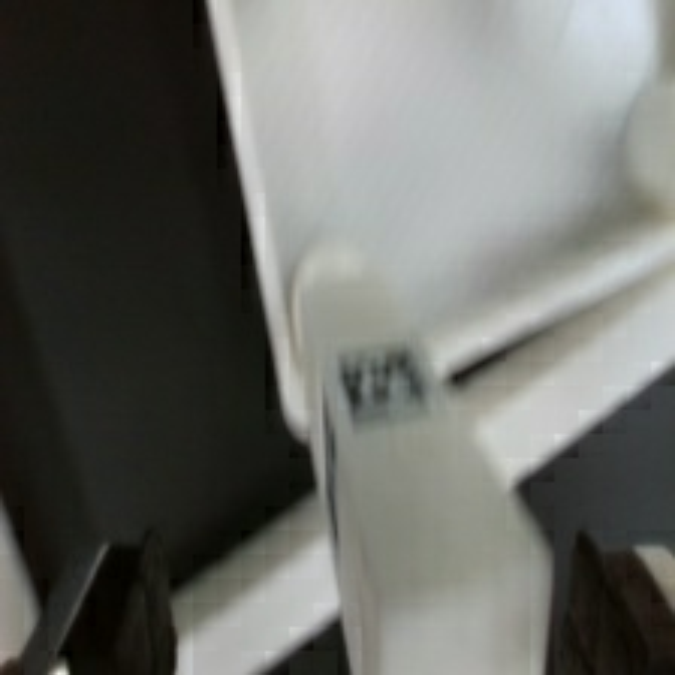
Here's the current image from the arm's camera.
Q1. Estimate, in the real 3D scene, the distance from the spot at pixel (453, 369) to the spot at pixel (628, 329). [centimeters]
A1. Around 7.7 centimeters, point to point.

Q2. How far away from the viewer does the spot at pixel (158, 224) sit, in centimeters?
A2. About 19.6 centimeters.

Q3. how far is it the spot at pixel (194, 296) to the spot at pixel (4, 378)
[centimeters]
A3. It comes to 7.7 centimeters.

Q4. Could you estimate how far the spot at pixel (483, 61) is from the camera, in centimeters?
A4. The spot at pixel (483, 61) sits about 21.2 centimeters away.

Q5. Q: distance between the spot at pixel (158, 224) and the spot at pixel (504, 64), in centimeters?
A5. About 15.6 centimeters apart.

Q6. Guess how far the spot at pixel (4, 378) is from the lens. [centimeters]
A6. I'd say 19.2 centimeters.

